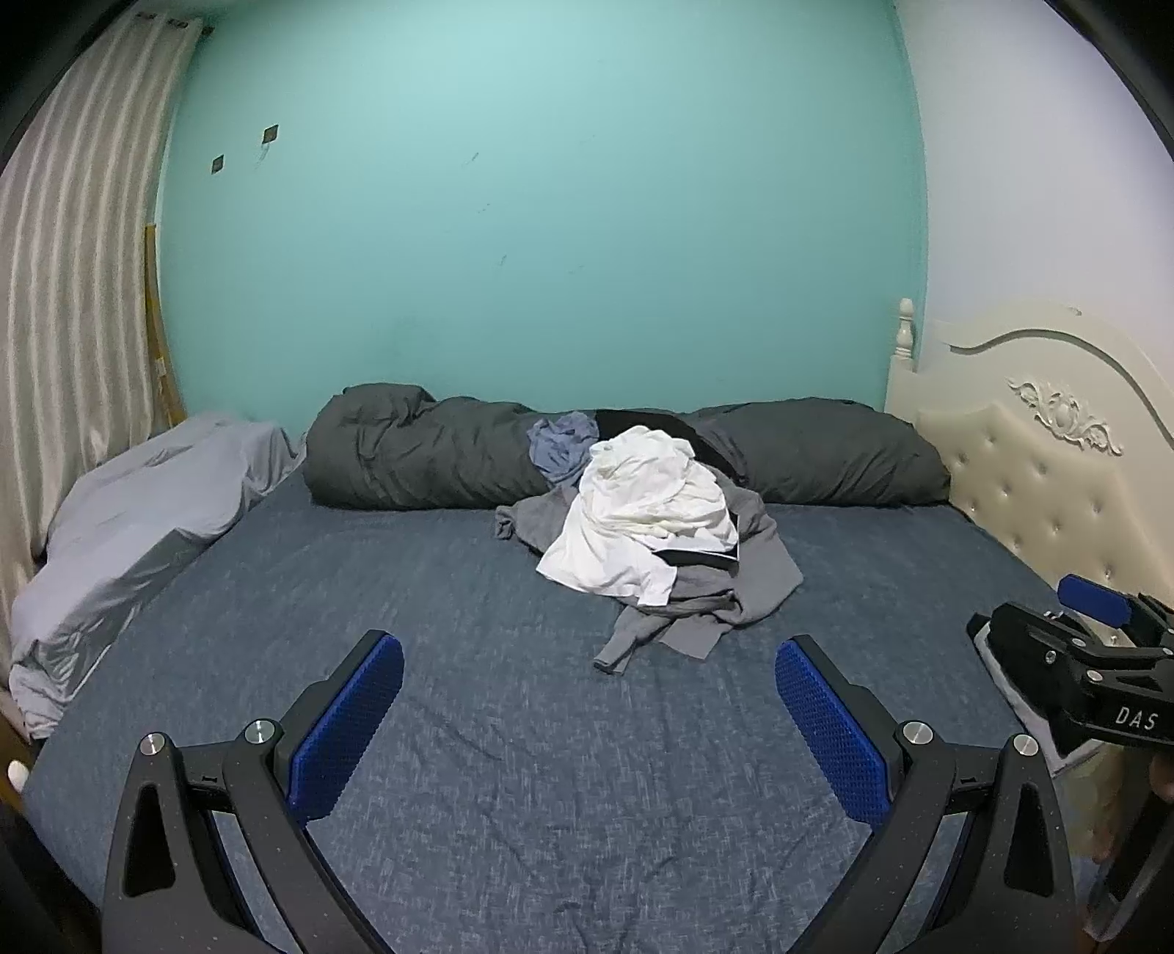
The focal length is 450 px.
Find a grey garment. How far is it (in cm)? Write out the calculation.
Pixel: (560, 448)
Edges: (529, 454), (591, 445)
Apparent span = sqrt((591 - 529)^2 + (454 - 445)^2) = 63 px
Physical span ≈ 14.4 cm
Depth = focal length * physical span / apparent span = 450 * 14.4 / 63 = 102.9 cm
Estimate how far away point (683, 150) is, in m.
0.940
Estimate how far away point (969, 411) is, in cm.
85.5
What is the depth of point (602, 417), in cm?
112.5
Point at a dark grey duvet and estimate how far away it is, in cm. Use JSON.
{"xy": [532, 800], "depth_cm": 44.4}
